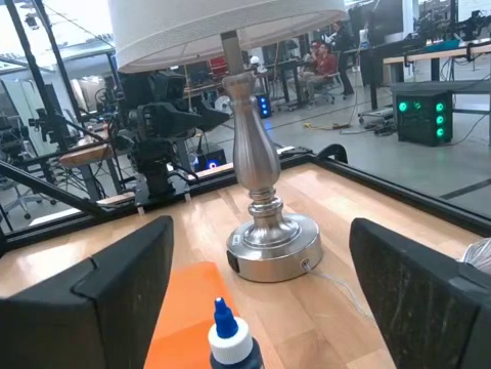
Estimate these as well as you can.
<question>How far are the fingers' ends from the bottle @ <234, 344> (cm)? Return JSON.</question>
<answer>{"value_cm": 12.5}</answer>
